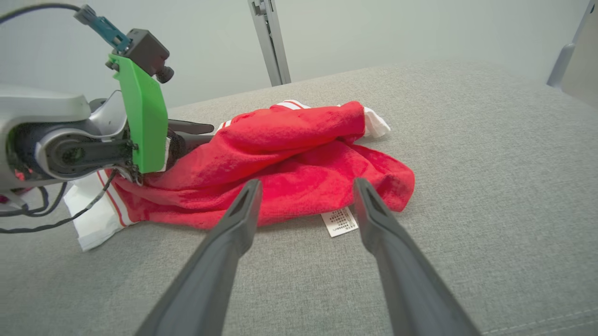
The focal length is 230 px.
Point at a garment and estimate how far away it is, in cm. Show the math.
Pixel: (285, 146)
Opposite edges: (113, 181), (382, 153)
Apparent size = √((382 − 113)² + (181 − 153)²) = 270 px
Physical size ≈ 27.5 cm
Distance = focal length × physical size ÷ apparent size = 230 × 27.5 ÷ 270 = 23.4 cm
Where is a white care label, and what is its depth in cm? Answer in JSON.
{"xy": [339, 220], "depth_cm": 20.7}
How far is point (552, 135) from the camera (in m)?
0.24
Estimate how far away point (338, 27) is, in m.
0.71
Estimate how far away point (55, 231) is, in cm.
26.2
